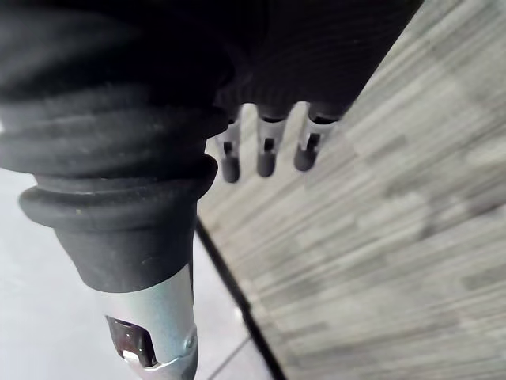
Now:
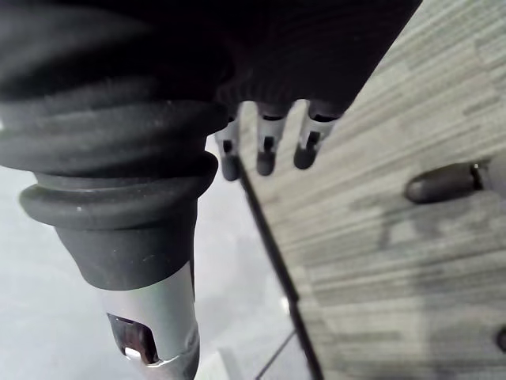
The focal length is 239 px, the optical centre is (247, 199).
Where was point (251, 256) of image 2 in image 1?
[200, 277]
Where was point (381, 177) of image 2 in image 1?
[285, 194]
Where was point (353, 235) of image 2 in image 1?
[277, 244]
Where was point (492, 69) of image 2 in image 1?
hidden
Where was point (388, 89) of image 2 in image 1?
hidden
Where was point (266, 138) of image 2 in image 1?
on the gripper
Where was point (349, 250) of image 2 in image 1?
[277, 257]
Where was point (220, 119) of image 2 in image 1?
on the gripper
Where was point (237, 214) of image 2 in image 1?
hidden
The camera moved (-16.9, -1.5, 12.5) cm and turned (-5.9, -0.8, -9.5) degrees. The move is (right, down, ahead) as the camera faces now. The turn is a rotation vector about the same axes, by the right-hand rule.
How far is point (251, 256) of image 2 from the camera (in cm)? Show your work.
Match in image 1: (200, 277)
Lens distortion: small
With the camera's turn undone = (200, 277) rotated by (5.9, 0.8, 9.5) degrees = (195, 242)
Shift in x = 195 - 251 = -56 px
Pixels from centre = 195 - 247 = -52 px
Depth = (focal length * move right - pixels from centre * move ahead) / shift = (239 * (-16.9) - (-52) * 12.5) / (-56) = (-4039.1 - (-650)) / (-56) = -3389.1 / (-56) = 60.5 cm
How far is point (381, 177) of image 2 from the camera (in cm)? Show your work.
Match in image 1: (285, 194)
Lens distortion: small
With the camera's turn undone = (285, 194) rotated by (5.9, 0.8, 9.5) degrees = (291, 176)
Shift in x = 291 - 381 = -90 px
Pixels from centre = 291 - 247 = 44 px
Depth = (focal length * move right - pixels from centre * move ahead) / shift = (239 * (-16.9) - 44 * 12.5) / (-90) = (-4039.1 - 550) / (-90) = -4589.1 / (-90) = 51.0 cm
